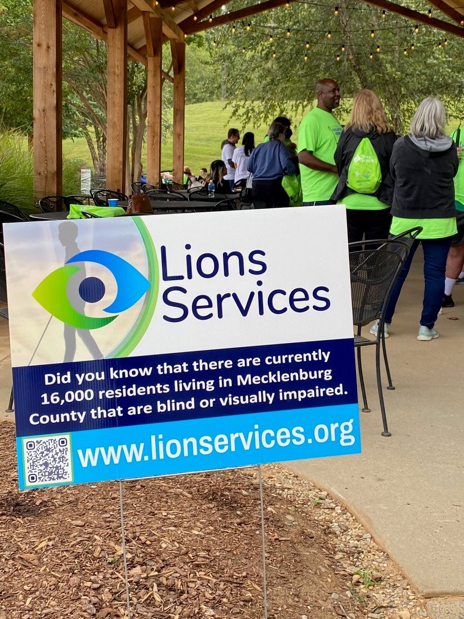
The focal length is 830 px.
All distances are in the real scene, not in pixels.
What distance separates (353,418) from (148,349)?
0.49 meters

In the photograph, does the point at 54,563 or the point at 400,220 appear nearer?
the point at 54,563

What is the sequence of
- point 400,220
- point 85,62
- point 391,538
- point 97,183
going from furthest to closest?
point 85,62 > point 97,183 > point 400,220 > point 391,538

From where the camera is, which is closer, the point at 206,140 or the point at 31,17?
the point at 31,17

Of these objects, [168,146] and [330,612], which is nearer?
[330,612]

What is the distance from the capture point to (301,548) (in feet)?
8.45

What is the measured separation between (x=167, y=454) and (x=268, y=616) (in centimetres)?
62

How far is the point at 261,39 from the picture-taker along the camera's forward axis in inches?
848

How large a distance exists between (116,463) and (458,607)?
1.09 metres

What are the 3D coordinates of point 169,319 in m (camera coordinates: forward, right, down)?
(1.83, -0.14, 0.02)

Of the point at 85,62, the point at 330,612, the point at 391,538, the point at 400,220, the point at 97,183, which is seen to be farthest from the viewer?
the point at 85,62

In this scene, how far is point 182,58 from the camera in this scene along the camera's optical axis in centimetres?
1678

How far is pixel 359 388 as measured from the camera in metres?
4.26

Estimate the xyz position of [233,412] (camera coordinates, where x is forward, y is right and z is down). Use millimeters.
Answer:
(1863, 5, 227)

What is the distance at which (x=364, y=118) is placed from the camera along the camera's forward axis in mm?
5234

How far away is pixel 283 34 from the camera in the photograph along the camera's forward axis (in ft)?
71.1

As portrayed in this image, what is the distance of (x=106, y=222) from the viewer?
1.81 m

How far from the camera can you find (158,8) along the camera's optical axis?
13933 mm

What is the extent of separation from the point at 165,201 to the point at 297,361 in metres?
5.53

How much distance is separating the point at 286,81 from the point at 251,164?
15828mm

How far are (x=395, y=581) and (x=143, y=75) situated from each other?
21149mm

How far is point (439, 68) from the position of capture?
22657 mm

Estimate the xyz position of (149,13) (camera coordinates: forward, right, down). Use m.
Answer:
(13.92, -1.41, -5.03)
